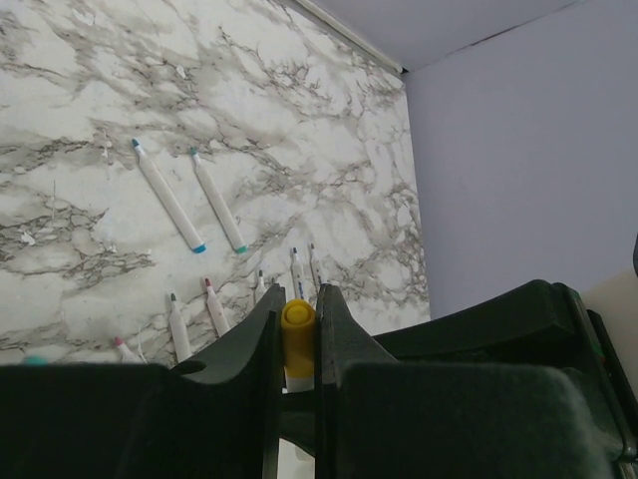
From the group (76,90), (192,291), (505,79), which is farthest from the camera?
(505,79)

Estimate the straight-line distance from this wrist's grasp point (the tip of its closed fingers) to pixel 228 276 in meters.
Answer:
0.257

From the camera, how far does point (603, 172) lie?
622 mm

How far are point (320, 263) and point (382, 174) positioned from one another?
0.811 ft

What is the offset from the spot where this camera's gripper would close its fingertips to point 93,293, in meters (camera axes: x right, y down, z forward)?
(-0.165, 0.018, 0.141)

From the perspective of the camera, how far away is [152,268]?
32.9cm

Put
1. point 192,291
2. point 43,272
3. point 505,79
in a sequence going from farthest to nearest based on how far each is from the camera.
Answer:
point 505,79 > point 192,291 > point 43,272

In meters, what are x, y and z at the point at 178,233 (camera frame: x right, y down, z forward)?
(-0.130, -0.011, 0.352)

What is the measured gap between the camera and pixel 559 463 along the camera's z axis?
1.14 inches

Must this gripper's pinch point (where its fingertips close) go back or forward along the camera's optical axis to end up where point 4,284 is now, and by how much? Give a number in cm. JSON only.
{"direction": "forward", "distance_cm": 10.0}

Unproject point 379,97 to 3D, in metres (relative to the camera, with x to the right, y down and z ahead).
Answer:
(0.100, -0.260, 0.688)

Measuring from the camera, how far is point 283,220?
0.462 meters

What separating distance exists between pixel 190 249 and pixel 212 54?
208 mm

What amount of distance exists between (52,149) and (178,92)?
0.426 ft

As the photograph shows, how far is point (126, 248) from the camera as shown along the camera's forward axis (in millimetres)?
314

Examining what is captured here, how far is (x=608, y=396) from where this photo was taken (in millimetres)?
117

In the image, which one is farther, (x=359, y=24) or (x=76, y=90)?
(x=359, y=24)

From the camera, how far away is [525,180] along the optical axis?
69.1cm

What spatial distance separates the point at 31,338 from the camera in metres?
0.258

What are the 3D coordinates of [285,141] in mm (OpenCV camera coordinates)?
(-45, -127, 480)

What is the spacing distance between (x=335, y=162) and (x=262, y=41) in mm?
180

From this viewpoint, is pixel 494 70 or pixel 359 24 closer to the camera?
pixel 359 24

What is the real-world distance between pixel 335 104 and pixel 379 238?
21.8cm

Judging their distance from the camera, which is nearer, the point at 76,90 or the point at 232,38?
the point at 76,90

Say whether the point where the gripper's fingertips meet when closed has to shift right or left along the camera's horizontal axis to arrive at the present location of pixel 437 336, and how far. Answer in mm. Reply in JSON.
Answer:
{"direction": "right", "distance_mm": 51}

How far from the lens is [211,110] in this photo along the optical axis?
1.297ft

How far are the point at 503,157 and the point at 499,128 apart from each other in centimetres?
5.5
